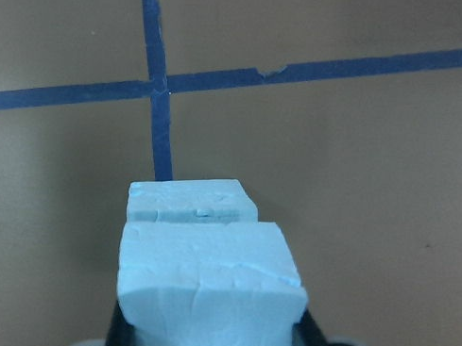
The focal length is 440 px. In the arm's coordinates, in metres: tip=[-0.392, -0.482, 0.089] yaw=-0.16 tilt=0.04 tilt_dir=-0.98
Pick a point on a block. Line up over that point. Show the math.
Block: pixel (177, 201)
Where the gripper would land: (206, 314)
Offset right in the image ≈ -0.009 m
Offset up in the image ≈ 0.029 m
Image right, in the arm's axes = (cos(yaw), sin(yaw)) = (cos(-0.16), sin(-0.16)) = (0.987, -0.159)
Image up, in the arm's axes = (-sin(yaw), cos(yaw)) = (0.159, 0.987)
Move = offset right × image right + offset up × image up = -0.009 × (0.987, -0.159) + 0.029 × (0.159, 0.987) = (-0.004, 0.030) m
Target = tip + move = (-0.392, -0.482) + (-0.004, 0.030) = (-0.396, -0.452) m
Distance to move = √((-0.004)² + 0.030²) = 0.030 m
Lined up before moving (within 0.02 m)? 0.030 ≥ 0.02, so no
